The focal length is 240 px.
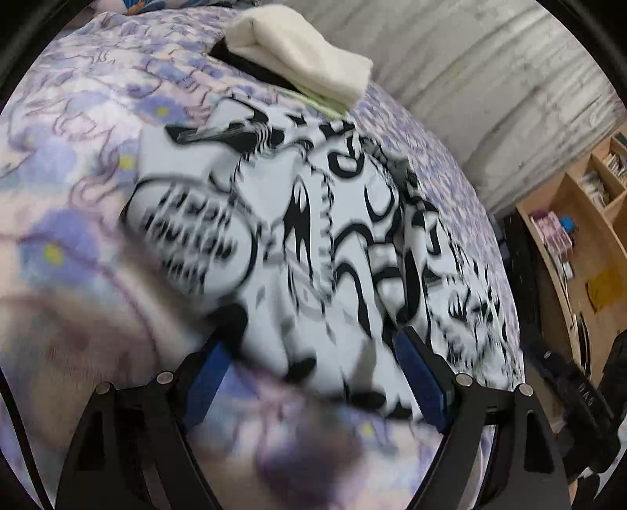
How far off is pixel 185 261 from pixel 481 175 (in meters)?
1.538

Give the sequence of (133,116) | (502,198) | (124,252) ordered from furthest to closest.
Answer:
(502,198) > (133,116) > (124,252)

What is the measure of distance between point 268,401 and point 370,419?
0.069 metres

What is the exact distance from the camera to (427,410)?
0.220ft

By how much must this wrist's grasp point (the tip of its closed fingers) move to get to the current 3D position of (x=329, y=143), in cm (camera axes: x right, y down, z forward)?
(1.5, -14.0, 6.0)

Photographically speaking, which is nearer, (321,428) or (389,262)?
(321,428)

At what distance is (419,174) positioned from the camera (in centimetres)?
48.5

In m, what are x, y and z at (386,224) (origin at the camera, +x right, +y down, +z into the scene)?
(0.069, -0.038, 0.215)

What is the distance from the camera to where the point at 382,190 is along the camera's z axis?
0.227 metres

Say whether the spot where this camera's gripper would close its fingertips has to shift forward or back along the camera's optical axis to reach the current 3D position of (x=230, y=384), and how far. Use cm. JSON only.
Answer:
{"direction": "back", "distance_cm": 2.9}

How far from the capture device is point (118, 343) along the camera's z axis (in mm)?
79

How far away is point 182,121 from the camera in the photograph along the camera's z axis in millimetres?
157

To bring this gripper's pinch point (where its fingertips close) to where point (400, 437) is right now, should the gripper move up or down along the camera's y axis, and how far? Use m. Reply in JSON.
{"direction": "down", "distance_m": 0.085}

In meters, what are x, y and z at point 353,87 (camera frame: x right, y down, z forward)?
(0.066, -0.282, 0.303)

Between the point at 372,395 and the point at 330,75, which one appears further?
the point at 330,75

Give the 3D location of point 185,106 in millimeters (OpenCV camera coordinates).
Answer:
(-117, -146, 165)

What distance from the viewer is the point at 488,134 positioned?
976mm

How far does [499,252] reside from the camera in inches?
31.64

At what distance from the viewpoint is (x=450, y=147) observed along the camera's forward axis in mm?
1142

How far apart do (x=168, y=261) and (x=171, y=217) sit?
0.016 m

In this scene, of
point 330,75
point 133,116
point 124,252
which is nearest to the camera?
point 124,252

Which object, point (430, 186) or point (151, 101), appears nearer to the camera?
point (151, 101)

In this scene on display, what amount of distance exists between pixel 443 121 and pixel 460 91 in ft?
0.738

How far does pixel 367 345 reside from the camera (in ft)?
0.438

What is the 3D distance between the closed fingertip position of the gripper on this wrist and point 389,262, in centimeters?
9.5

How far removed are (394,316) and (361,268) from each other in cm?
4.5

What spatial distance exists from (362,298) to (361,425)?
0.278 feet
